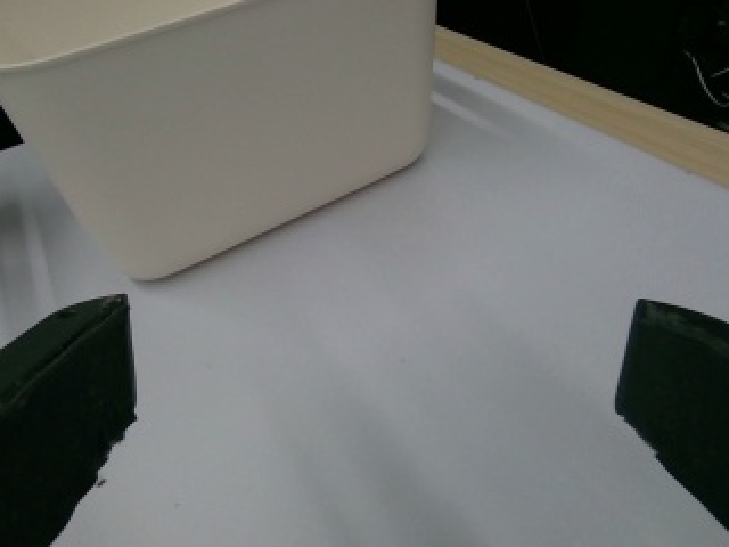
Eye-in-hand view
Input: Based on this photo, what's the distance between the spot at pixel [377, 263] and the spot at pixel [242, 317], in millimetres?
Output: 86 millimeters.
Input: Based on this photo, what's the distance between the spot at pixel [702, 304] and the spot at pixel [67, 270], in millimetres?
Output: 380 millimeters.
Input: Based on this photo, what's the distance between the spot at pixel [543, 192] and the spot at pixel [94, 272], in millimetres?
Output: 304 millimeters.
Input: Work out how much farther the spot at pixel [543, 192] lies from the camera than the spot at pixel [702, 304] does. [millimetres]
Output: 71 millimeters.
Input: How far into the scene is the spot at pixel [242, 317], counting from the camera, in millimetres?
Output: 283 millimeters.
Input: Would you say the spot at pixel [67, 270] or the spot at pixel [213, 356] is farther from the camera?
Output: The spot at pixel [67, 270].
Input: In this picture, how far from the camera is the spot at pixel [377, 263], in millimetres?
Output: 302 millimeters.
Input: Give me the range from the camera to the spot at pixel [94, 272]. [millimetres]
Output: 322 millimeters.
